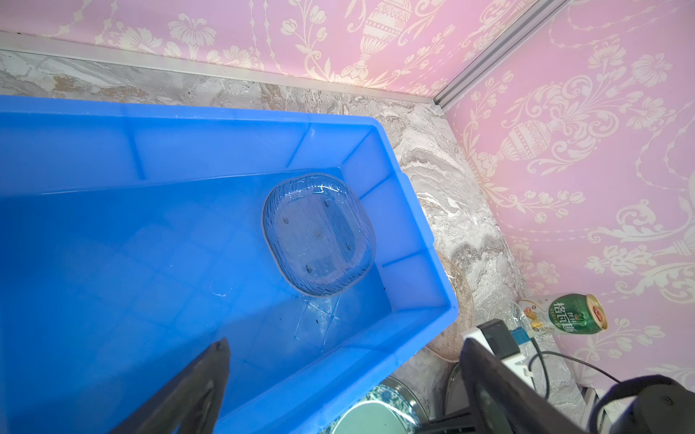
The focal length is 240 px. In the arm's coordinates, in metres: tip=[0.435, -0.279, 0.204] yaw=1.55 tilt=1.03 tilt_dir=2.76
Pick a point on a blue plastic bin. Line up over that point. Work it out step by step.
Blue plastic bin: at (138, 268)
Where the gripper would land: (246, 348)
Offset right in the picture ≈ -0.100 m
Offset up in the picture ≈ 0.060 m
Picture right, in the arm's axes = (cos(yaw), sin(yaw)) = (cos(1.55), sin(1.55)) = (0.021, 1.000)
Picture up, in the arm's axes = (-sin(yaw), cos(yaw)) = (-1.000, 0.021)
Move = offset right · picture right + offset up · picture up = -0.100 · (0.021, 1.000) + 0.060 · (-1.000, 0.021) = (-0.062, -0.099) m
Goal = tip + move = (0.435, -0.279) + (-0.062, -0.099) = (0.373, -0.378) m
Distance to move = √((-0.062)² + (-0.099)²) = 0.117 m
Lined up before the move (within 0.02 m)? 0.117 ≥ 0.02, so no
